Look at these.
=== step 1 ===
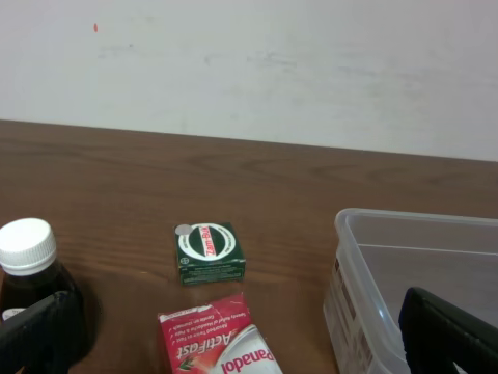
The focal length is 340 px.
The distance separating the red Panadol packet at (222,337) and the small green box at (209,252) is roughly 98 mm.
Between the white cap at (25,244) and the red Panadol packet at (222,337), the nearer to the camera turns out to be the white cap.
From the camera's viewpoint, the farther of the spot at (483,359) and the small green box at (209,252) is the small green box at (209,252).
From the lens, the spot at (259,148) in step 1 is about 598 mm away.
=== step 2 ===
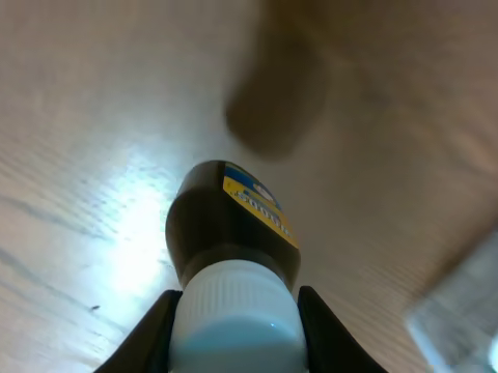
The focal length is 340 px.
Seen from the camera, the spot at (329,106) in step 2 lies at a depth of 219 mm.
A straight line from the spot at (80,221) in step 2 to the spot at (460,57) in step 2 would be 273 mm long.
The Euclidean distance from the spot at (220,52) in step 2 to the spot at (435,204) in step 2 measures 184 mm.
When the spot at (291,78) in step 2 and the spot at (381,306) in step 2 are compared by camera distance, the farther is the spot at (381,306) in step 2.
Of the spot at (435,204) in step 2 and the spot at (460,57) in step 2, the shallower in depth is the spot at (460,57) in step 2.
